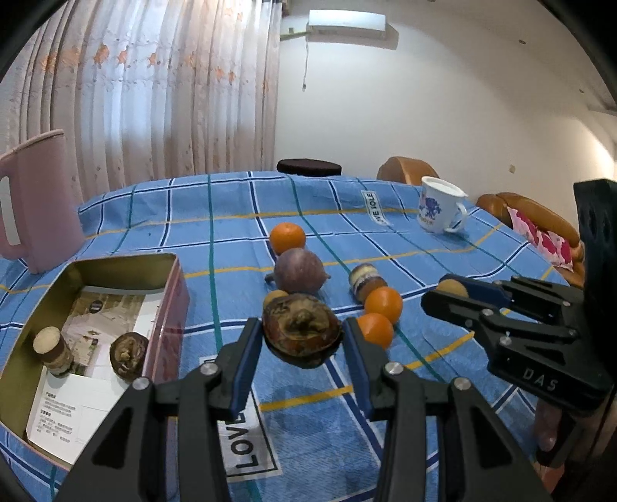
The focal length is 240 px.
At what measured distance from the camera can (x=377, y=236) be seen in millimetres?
370

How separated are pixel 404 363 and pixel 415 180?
135.9 cm

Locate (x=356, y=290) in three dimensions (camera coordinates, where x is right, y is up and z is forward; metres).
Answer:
(0.053, -0.025, 0.223)

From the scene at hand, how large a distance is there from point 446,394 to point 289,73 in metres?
2.827

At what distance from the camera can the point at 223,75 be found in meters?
1.234

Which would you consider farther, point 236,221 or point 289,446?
point 236,221

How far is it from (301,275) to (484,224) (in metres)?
0.454

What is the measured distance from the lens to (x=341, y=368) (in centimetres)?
16.4

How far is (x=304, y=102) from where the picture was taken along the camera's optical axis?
6.952ft

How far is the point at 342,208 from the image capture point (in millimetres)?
435

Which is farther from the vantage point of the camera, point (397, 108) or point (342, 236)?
point (397, 108)

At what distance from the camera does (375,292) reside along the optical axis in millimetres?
204

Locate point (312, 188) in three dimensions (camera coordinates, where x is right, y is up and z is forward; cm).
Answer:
(2.0, 14.1, 42.6)

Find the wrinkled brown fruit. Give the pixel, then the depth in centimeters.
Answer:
(303, 334), 10.5 centimeters

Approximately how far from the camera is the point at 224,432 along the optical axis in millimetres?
112

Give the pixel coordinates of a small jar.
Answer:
(52,350)

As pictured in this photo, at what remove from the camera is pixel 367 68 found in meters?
1.764

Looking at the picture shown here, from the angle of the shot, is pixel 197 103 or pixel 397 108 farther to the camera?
pixel 397 108

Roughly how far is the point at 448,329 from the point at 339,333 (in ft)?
0.525

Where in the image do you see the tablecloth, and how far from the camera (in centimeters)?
[309, 444], 11.2 centimeters
